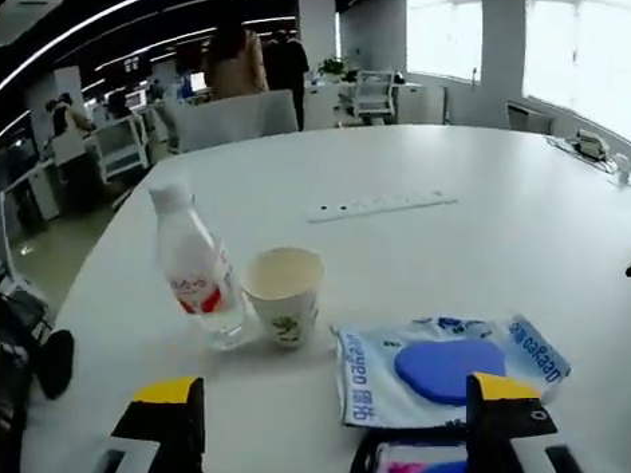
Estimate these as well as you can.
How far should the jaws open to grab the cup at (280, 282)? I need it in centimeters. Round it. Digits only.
6

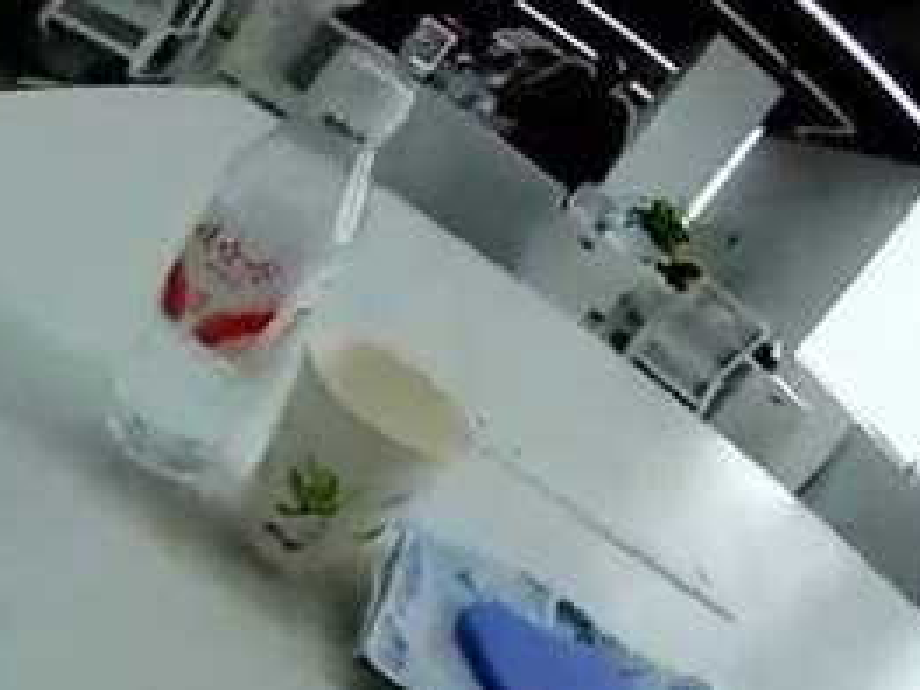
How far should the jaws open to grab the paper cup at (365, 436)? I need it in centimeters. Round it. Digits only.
6

